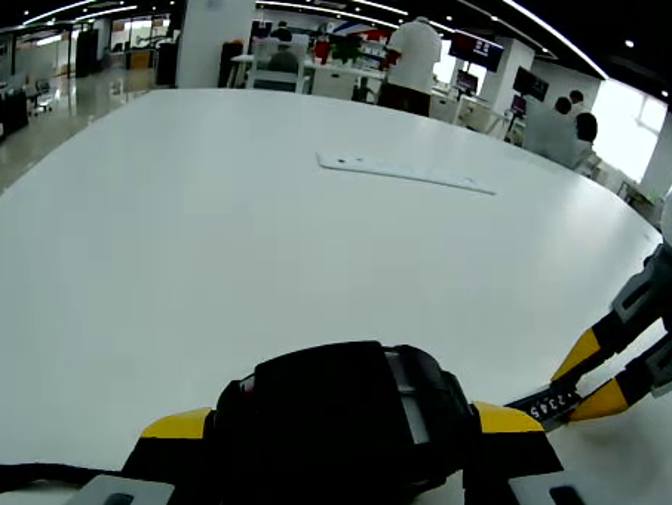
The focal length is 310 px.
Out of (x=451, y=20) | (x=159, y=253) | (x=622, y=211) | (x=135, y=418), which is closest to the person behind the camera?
(x=135, y=418)

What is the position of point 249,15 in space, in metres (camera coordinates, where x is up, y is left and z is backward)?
(3.592, 1.373, -3.666)

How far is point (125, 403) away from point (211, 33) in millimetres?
5226

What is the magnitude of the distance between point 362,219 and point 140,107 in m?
0.603

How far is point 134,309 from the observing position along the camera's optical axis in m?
0.169

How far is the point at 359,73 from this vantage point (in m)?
2.669

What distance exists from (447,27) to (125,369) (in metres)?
7.051

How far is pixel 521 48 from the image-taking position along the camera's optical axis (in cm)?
456.9

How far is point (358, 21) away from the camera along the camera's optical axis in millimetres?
5161

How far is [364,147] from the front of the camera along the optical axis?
46.6cm

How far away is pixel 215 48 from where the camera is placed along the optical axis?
3.829 metres

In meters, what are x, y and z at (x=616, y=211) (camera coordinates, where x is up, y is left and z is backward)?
(0.116, -0.753, -0.592)

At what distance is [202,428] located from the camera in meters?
0.080

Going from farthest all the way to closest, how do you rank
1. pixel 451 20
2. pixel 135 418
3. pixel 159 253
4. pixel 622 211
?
pixel 451 20, pixel 622 211, pixel 159 253, pixel 135 418

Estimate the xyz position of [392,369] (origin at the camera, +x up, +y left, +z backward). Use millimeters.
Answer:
(-32, -15, -81)

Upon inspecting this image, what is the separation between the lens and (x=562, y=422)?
5.56 inches

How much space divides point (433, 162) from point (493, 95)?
20.465ft

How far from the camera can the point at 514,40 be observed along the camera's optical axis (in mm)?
4507

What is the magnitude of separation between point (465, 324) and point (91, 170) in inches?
17.57

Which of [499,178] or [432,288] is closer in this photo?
[432,288]

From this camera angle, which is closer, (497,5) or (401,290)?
(401,290)

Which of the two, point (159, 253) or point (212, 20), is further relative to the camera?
point (212, 20)

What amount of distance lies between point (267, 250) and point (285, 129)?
12.41 inches
